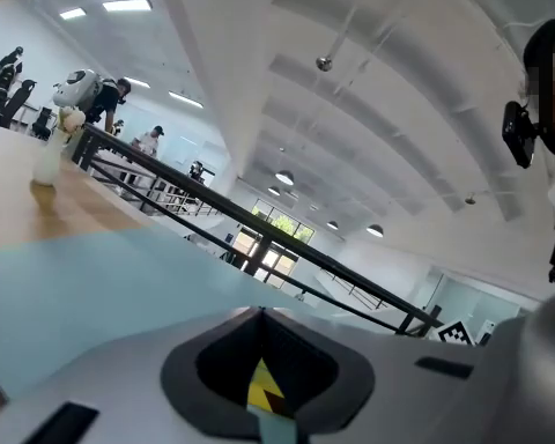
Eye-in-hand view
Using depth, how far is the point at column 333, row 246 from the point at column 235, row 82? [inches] about 262.3 in
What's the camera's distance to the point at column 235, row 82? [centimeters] about 225.3 cm
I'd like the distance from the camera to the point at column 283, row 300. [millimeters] about 758 mm
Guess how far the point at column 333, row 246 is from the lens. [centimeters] about 725.9 cm
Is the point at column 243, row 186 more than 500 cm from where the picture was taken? yes
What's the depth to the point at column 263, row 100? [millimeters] about 3707 mm
